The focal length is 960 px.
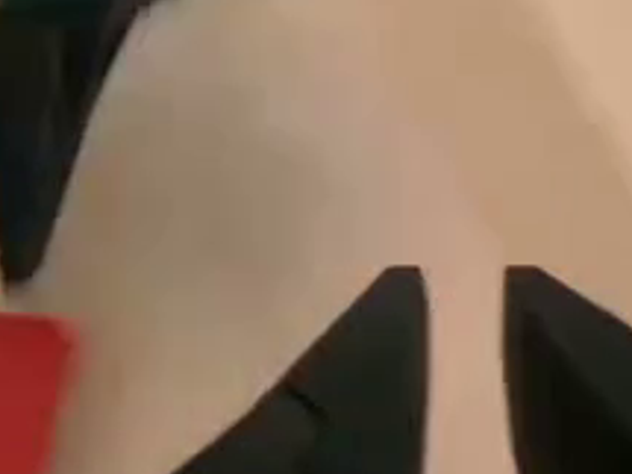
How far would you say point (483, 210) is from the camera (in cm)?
26.4

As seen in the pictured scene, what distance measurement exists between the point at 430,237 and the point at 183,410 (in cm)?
8.0

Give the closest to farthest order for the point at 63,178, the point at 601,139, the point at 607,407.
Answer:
the point at 607,407
the point at 63,178
the point at 601,139

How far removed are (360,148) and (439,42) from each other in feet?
0.141

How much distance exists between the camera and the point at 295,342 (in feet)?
0.835

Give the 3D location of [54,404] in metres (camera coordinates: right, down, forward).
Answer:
(-0.064, 0.040, 0.241)

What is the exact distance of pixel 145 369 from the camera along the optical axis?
0.836 feet

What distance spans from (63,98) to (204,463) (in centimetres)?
14.7

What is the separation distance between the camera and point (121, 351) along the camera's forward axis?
0.843ft

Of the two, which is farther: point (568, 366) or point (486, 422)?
point (486, 422)

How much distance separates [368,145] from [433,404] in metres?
0.076

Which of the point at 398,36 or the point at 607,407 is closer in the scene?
the point at 607,407

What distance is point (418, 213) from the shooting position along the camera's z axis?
0.265 meters

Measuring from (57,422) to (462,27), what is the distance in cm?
16.0

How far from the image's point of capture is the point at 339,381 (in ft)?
0.248

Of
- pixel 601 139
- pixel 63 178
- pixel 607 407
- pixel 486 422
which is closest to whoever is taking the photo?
pixel 607 407

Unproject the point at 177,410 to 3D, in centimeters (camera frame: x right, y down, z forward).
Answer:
(-3.5, 4.4, 25.0)

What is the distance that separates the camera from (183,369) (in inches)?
10.00

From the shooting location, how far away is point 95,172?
0.907 ft

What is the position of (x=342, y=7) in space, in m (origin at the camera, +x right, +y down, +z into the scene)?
(0.009, -0.072, 0.291)

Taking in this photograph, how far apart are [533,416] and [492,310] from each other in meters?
0.167

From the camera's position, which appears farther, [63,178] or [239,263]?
[239,263]

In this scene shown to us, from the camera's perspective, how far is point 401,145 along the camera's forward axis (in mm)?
273
